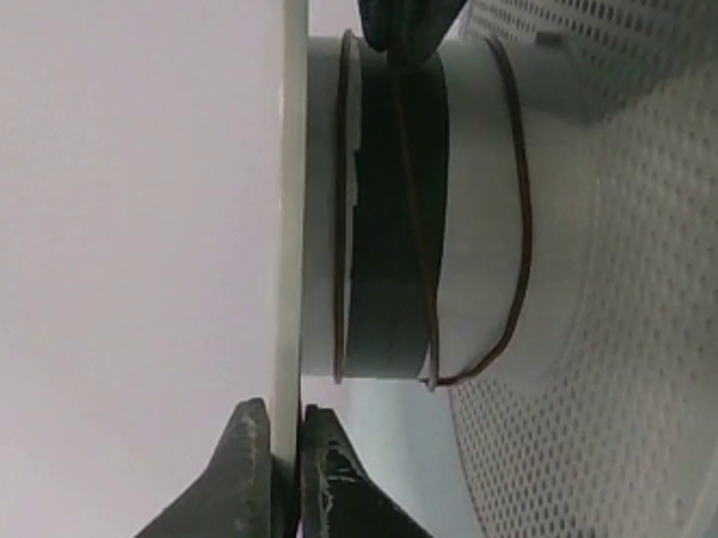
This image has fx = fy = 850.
1. How far must I translate sideways so my jaws align with the pale grey perforated spool (cm)? Leave out the unit. Use signs: + is right.
+6.2
